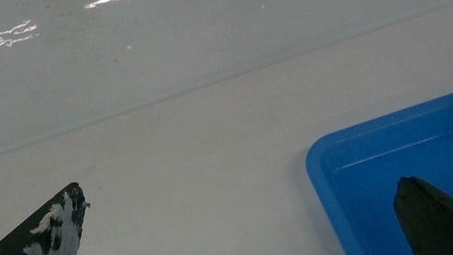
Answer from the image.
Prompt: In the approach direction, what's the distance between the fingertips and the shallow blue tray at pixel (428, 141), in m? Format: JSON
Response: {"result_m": 0.225}

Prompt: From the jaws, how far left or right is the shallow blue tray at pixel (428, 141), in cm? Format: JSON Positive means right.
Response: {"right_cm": 20.4}

